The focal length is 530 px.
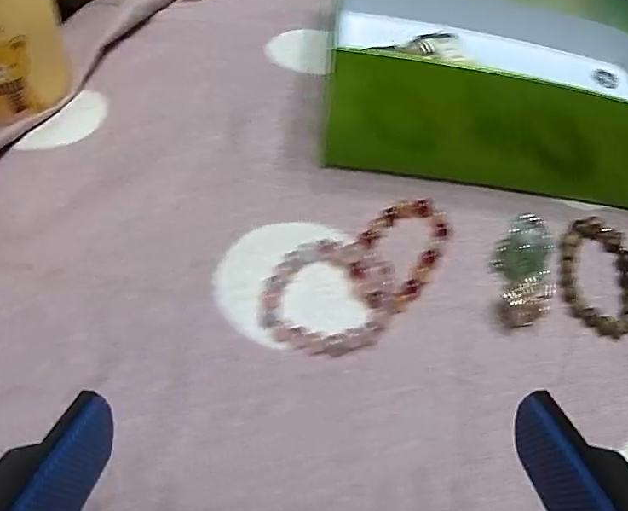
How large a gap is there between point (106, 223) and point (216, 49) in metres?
0.18

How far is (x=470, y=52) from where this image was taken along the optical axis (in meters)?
0.38

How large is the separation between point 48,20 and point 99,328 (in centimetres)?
20.4

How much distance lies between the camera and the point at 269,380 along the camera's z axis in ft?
0.66

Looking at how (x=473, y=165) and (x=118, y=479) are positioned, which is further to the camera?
(x=473, y=165)

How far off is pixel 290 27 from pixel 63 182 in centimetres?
22.2

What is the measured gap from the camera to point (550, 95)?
0.748 ft

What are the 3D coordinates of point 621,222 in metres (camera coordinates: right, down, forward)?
(0.184, -0.019, 0.275)

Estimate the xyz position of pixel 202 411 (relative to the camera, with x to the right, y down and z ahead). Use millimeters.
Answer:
(-42, 59, 189)

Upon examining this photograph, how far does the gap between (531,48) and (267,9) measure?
0.755ft

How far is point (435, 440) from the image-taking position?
18.9 cm

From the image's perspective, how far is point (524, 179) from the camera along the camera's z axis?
10.77 inches

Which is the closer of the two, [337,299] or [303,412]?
[303,412]

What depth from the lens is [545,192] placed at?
279mm

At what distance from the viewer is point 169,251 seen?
237 mm

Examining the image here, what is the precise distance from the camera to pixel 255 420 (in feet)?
0.62

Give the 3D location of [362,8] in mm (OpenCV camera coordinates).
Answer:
(41, -205, 400)

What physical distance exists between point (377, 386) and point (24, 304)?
0.16 meters

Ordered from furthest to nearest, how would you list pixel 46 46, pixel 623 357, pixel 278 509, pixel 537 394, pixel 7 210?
pixel 46 46
pixel 7 210
pixel 623 357
pixel 278 509
pixel 537 394

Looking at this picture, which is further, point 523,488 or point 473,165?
point 473,165

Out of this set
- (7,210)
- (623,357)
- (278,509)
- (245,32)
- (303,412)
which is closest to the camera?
(278,509)

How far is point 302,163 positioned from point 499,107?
0.357ft

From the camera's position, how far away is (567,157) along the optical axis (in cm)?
25.7
